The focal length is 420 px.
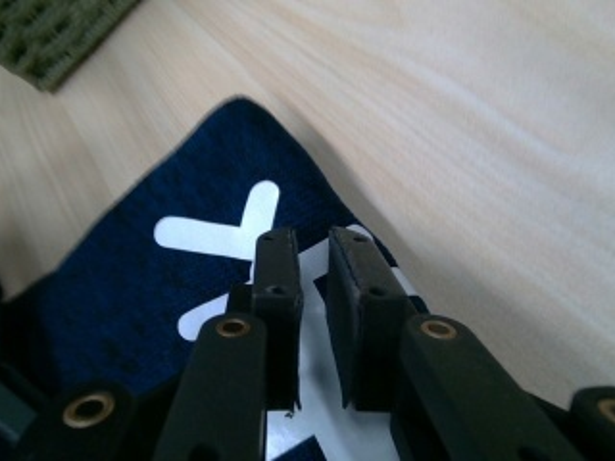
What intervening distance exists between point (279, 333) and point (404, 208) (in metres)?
0.073

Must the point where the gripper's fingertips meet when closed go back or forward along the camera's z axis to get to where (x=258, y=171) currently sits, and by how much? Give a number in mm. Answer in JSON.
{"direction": "forward", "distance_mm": 20}

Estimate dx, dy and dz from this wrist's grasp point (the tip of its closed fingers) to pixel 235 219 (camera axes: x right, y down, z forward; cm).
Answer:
(-2.1, -1.0, 1.8)

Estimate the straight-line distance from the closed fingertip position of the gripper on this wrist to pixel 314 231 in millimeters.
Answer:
8

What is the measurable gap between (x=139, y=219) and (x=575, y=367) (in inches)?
5.77

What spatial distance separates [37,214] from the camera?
20.0 centimetres

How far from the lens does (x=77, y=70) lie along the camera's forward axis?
224mm

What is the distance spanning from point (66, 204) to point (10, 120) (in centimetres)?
9.2

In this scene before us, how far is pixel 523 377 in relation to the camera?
10.9cm

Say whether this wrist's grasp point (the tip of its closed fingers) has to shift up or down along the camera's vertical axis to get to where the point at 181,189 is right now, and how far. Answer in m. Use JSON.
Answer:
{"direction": "up", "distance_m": 0.022}

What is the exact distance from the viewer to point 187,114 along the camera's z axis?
0.595ft

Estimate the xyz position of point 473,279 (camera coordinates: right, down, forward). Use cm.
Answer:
(4.6, 1.4, 12.0)

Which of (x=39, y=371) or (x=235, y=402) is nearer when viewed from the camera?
(x=235, y=402)

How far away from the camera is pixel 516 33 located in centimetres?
13.8

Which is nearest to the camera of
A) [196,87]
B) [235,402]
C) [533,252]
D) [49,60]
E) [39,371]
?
[235,402]

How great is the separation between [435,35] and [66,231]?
176mm

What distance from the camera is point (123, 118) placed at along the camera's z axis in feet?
0.646

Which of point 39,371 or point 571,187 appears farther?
point 39,371

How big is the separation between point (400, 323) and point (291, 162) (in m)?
0.071

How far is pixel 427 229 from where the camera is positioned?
0.129 m

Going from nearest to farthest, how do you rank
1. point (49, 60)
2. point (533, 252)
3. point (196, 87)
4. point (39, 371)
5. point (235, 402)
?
1. point (235, 402)
2. point (533, 252)
3. point (39, 371)
4. point (196, 87)
5. point (49, 60)

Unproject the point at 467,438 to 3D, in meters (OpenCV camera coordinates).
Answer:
(0.018, 0.023, 0.049)

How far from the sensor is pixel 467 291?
12.0 cm

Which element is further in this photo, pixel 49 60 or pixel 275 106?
pixel 49 60

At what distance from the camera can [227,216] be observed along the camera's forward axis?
0.436 ft

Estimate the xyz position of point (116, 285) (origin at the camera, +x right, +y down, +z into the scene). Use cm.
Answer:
(-7.3, 2.1, 15.4)

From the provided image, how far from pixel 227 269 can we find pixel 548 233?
89mm
